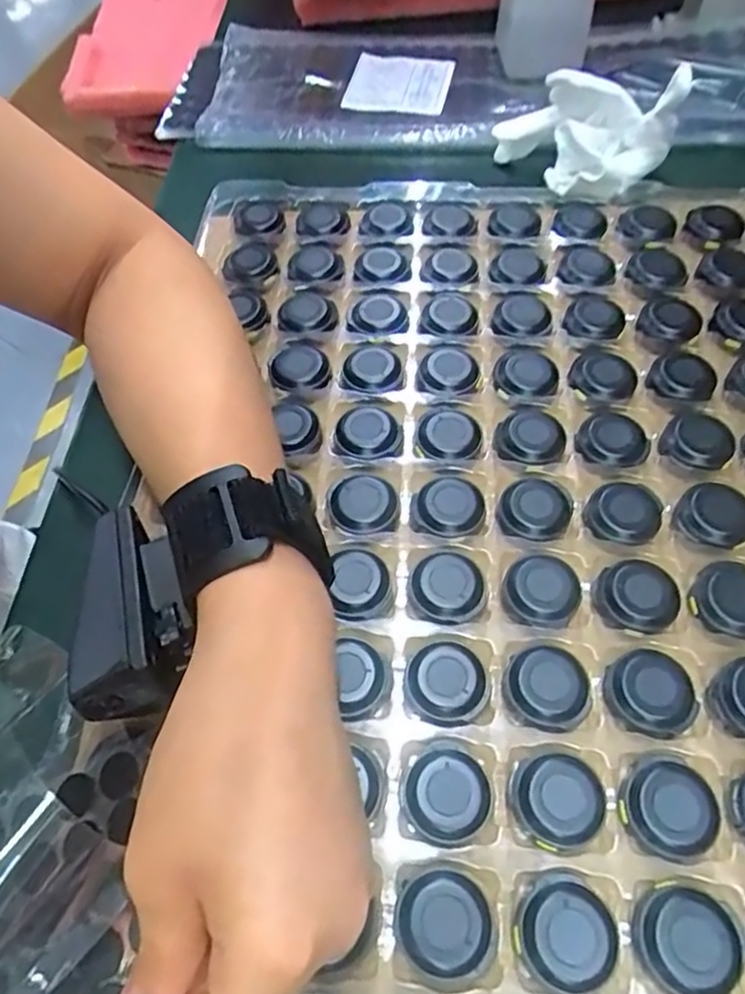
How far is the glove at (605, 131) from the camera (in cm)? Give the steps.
Edges: (492, 132), (678, 122)
Physical size ≈ 10.5 cm
Size in pixels = √((678 - 492)² + (132 - 122)²) = 186 px
Focal length ≈ 670 px
Depth = focal length · physical size / size in pixels = 670 · 10.5 / 186 = 37.8 cm
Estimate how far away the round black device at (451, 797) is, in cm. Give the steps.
Edges: (446, 748), (446, 846)
Physical size ≈ 3.2 cm
Size in pixels = 846 - 748 = 98 px
Depth = focal length · physical size / size in pixels = 670 · 3.2 / 98 = 21.9 cm
